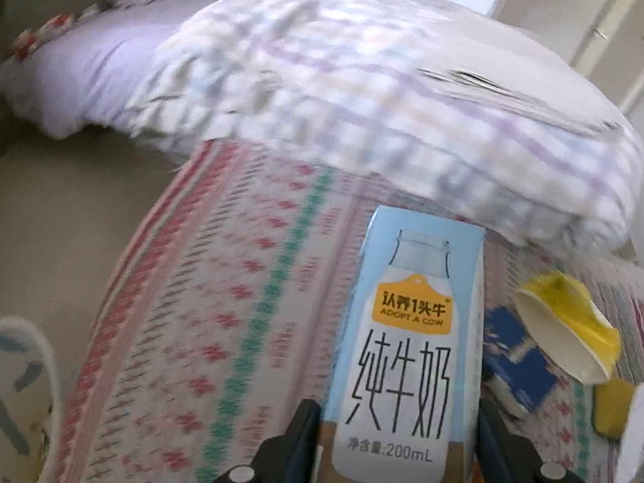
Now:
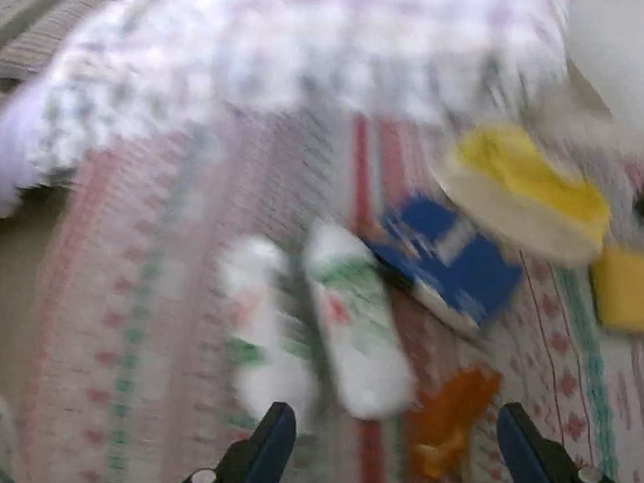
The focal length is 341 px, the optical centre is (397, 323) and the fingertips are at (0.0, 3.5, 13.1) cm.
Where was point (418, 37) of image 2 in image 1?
[536, 180]
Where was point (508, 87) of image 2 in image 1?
[580, 236]
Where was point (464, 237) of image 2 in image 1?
[526, 348]
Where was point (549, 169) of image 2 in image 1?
[592, 313]
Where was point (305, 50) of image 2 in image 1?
[452, 155]
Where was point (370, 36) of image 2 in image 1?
[502, 163]
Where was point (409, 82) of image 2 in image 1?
[512, 209]
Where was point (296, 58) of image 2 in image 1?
[441, 157]
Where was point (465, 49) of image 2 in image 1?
[565, 202]
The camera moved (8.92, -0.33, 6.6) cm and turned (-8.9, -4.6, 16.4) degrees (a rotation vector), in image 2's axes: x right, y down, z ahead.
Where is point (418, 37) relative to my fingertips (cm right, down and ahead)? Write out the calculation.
Match in image 1: (536, 180)
Lens distortion: too large to triangulate
Estimated depth ≈ 18.8 cm
Right of the camera ≈ 1.6 cm
Down from the camera ≈ -21.4 cm
From the fingertips = (right, down, depth) - fingertips = (1.6, -21.4, 18.8) - (0.0, 3.5, 13.1) = (1.6, -24.9, 5.7) cm
Between the fingers? no
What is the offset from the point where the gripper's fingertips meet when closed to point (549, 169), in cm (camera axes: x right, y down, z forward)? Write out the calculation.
Match in image 1: (592, 313)
Lens distortion: too large to triangulate
Estimated depth ≈ 19.1 cm
Right of the camera ≈ 9.9 cm
Down from the camera ≈ -10.1 cm
From the fingertips = (right, down, depth) - fingertips = (9.9, -10.1, 19.1) - (0.0, 3.5, 13.1) = (9.9, -13.6, 6.0) cm
Between the fingers? no
